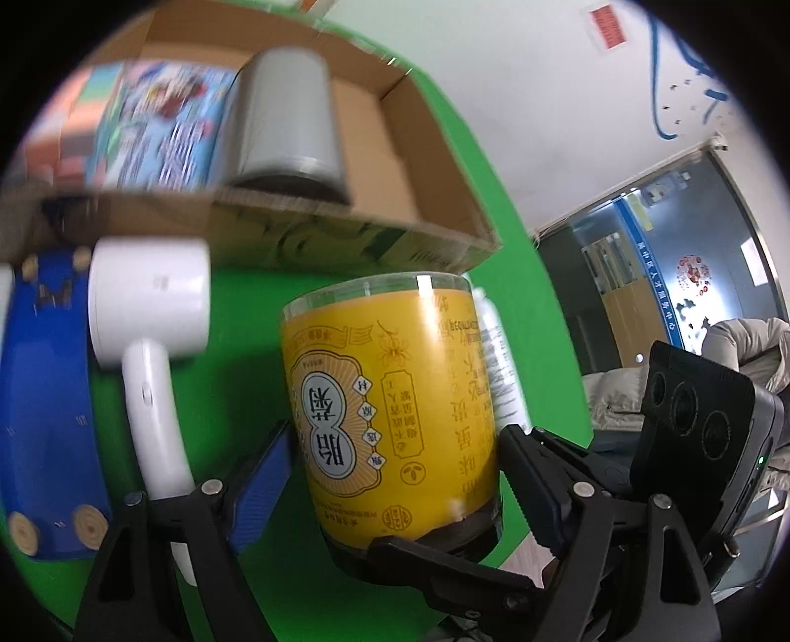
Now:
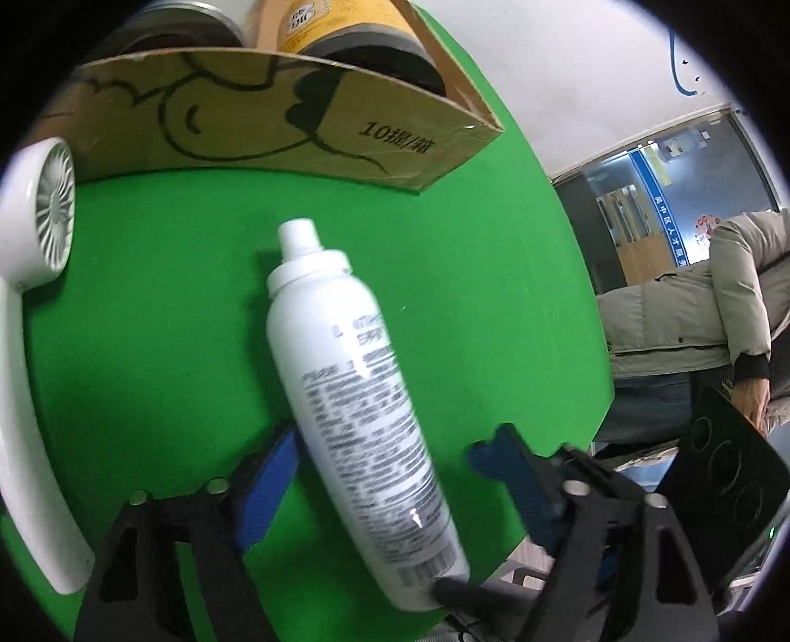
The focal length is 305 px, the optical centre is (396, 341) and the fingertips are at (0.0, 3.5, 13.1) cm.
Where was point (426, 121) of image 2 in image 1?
[449, 250]
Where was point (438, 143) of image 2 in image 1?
[455, 262]
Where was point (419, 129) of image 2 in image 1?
[445, 254]
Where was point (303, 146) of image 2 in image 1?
[370, 263]
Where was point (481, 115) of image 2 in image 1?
[486, 237]
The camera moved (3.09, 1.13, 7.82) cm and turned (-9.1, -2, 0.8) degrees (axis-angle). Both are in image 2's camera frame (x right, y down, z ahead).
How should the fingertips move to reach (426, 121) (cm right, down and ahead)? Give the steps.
In image 1: (449, 250)
Lens distortion: too large to triangulate
Estimated depth: about 12.4 cm
Right of the camera: about 1.5 cm
Down from the camera: about -11.1 cm
From the fingertips = (right, down, depth) - fingertips = (1.5, -11.1, 12.4) - (0.0, 3.5, 13.1) = (1.5, -14.6, -0.7) cm
Between the fingers? no
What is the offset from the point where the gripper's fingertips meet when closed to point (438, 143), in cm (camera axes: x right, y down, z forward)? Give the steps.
In image 1: (455, 262)
Lens distortion: too large to triangulate
Estimated depth: about 14.4 cm
Right of the camera: about 2.4 cm
Down from the camera: about -11.0 cm
From the fingertips = (right, down, depth) - fingertips = (2.4, -11.0, 14.4) - (0.0, 3.5, 13.1) = (2.4, -14.5, 1.3) cm
Between the fingers? no
